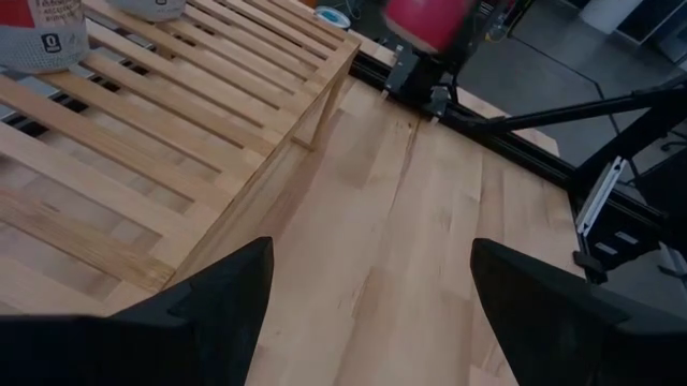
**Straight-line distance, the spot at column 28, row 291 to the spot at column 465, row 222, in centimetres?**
48.8 centimetres

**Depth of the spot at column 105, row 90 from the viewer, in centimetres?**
20.9 centimetres

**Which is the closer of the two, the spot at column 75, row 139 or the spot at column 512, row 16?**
The spot at column 75, row 139

